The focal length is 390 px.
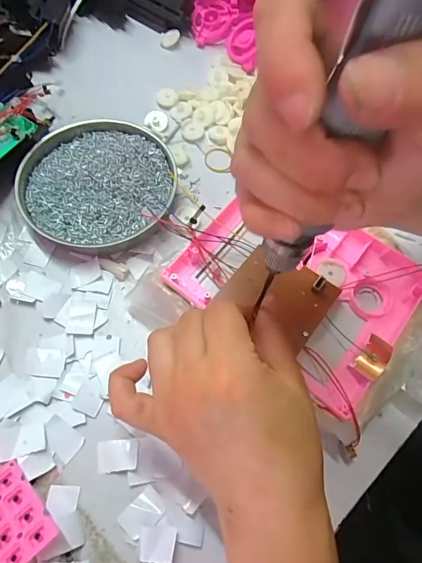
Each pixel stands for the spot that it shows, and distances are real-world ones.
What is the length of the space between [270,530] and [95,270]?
230 mm

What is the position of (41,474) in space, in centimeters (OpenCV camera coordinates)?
(-11.5, 13.0, 26.4)

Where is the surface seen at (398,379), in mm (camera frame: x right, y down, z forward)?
(132, 69, 274)

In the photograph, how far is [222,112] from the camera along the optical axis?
0.405 meters

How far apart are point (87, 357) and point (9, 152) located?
0.614 feet

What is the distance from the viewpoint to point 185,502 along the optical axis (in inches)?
10.22

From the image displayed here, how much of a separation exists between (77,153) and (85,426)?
9.46 inches

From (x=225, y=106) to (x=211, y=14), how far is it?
0.139 metres

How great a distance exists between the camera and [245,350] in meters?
0.195

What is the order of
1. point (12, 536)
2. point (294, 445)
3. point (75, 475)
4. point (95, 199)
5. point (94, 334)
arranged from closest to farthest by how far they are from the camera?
point (294, 445), point (12, 536), point (75, 475), point (94, 334), point (95, 199)

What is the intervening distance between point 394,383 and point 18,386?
0.887ft

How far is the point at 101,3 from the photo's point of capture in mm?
453

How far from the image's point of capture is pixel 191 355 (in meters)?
0.201

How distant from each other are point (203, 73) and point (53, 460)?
40.2 cm

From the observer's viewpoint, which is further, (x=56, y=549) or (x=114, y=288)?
(x=114, y=288)

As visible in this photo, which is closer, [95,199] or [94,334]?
[94,334]

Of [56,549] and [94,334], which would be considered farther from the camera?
[94,334]

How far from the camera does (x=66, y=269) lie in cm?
33.0

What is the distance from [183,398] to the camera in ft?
0.637

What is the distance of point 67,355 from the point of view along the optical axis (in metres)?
0.299

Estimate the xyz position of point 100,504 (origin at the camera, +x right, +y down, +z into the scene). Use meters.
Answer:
(-0.075, 0.150, 0.263)

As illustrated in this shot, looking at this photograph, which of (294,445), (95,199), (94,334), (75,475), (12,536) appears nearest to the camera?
(294,445)

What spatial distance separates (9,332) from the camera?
12.08 inches
